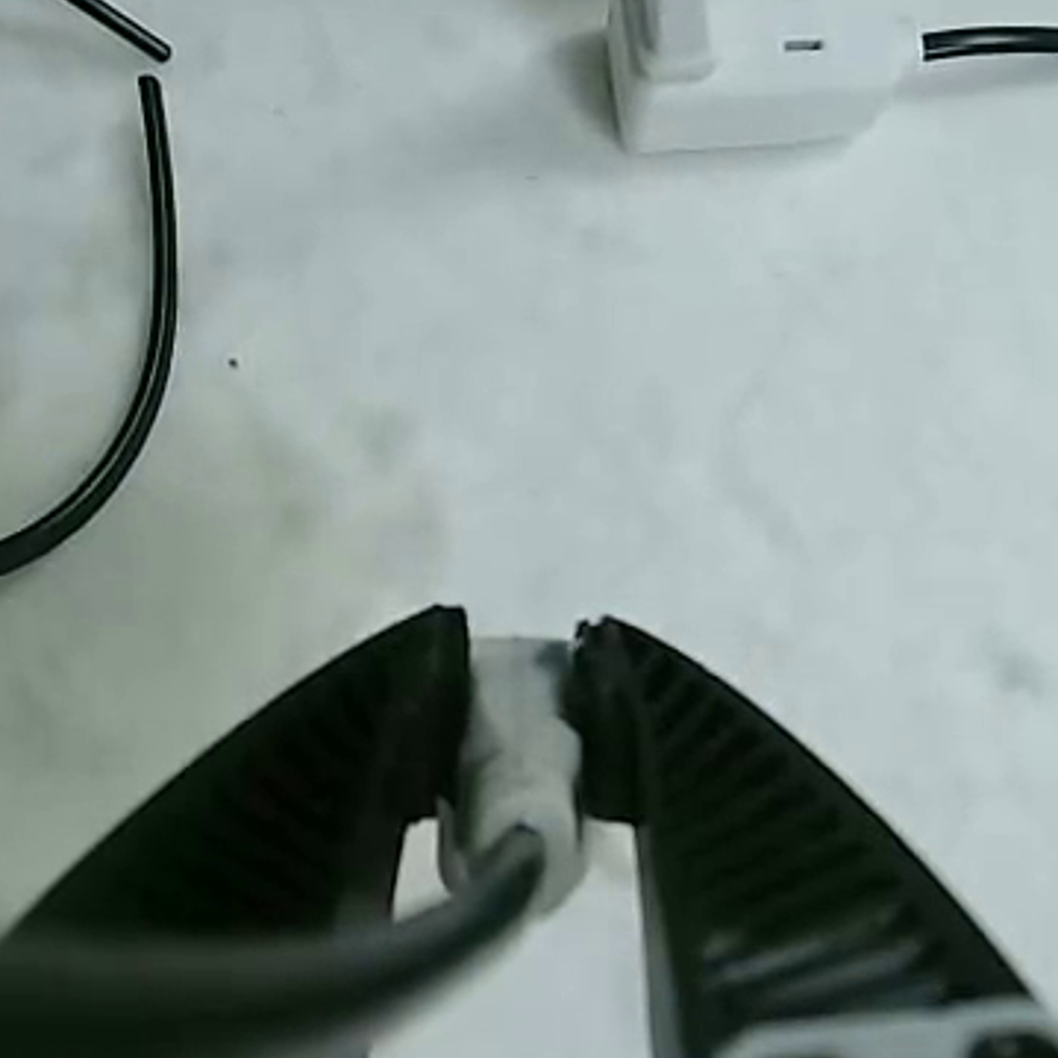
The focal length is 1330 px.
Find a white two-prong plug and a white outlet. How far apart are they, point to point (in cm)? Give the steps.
White two-prong plug: pixel (512, 765), depth ≈ 12.0 cm
White outlet: pixel (774, 60), depth ≈ 23.0 cm
Difference across the image ≈ 10.6 cm
Depth difference = 23.0 − 12.0 = 11.0 cm
Distance = √(difference across the image² + depth difference²) = √(10.6² + 11.0²) = 15.3 cm
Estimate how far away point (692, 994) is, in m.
0.086
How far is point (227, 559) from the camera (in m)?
0.215
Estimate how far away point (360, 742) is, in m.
0.112
